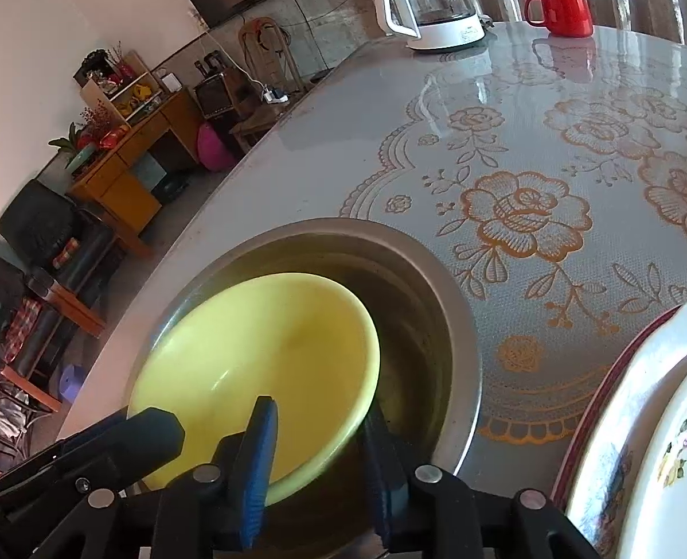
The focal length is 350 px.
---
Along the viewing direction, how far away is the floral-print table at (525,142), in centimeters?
25.4 centimetres
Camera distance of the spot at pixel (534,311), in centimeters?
16.5 centimetres
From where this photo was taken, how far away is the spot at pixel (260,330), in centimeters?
16.9 centimetres
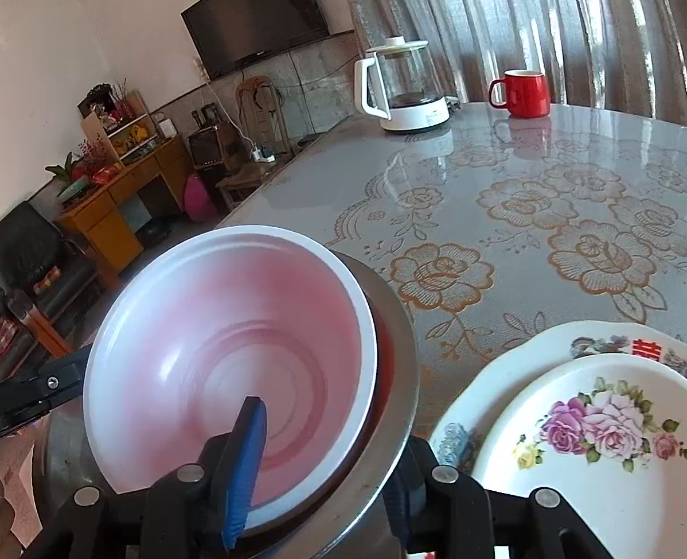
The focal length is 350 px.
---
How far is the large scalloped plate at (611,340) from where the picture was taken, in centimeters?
15.4 centimetres
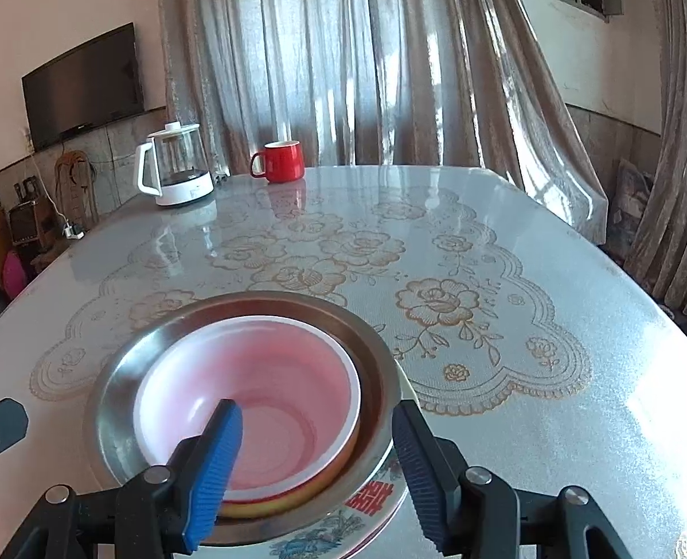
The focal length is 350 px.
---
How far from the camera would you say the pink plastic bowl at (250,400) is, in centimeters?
20.9 centimetres
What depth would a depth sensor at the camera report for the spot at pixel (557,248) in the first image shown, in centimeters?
18.2 centimetres
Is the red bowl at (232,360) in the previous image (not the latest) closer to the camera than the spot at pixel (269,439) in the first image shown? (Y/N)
N
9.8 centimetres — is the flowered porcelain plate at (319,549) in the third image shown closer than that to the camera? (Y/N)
N
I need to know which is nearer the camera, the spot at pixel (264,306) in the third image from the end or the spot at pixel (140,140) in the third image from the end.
the spot at pixel (264,306) in the third image from the end
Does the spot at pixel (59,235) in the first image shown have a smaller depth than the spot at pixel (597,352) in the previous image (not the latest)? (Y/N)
N
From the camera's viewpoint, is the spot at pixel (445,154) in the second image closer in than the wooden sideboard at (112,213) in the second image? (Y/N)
Y
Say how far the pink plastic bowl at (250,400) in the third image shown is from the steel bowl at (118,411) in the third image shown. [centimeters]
8.4 centimetres
